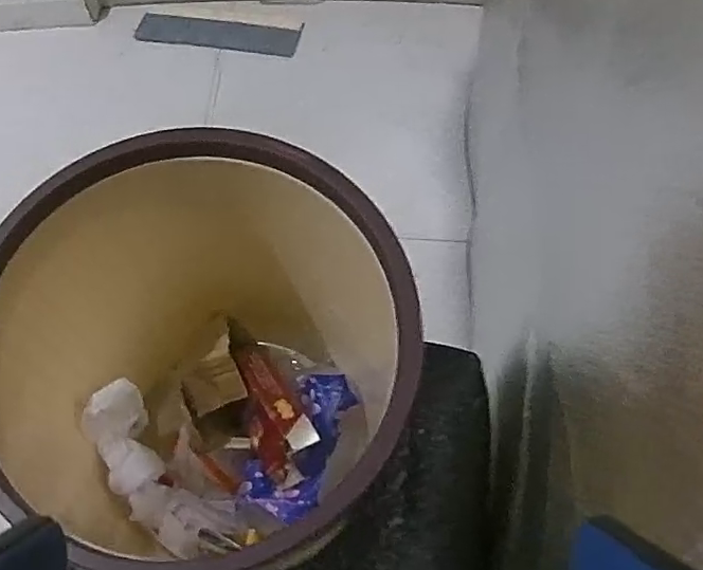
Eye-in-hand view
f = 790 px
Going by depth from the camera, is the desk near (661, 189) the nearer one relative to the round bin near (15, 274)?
yes
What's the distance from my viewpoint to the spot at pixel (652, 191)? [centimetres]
26.9 cm
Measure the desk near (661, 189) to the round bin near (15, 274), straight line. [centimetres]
33.9 cm
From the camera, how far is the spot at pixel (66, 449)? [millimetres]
473 mm
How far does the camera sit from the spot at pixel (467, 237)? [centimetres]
96.7 cm
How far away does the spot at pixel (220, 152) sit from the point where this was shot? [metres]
0.438 m
